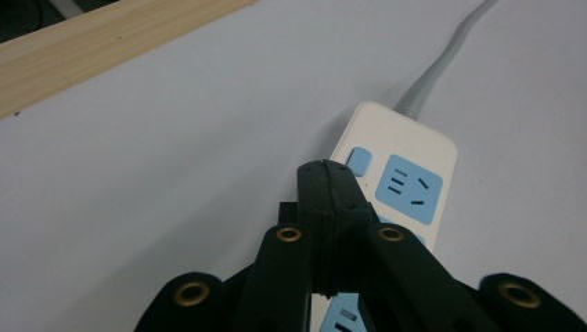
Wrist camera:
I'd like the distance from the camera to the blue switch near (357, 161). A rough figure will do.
17cm
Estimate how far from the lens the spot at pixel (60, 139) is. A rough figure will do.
19cm
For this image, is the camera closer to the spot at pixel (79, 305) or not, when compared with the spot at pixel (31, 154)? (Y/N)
Y
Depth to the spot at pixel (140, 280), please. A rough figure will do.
16cm
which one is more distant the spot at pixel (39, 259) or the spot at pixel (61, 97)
The spot at pixel (61, 97)
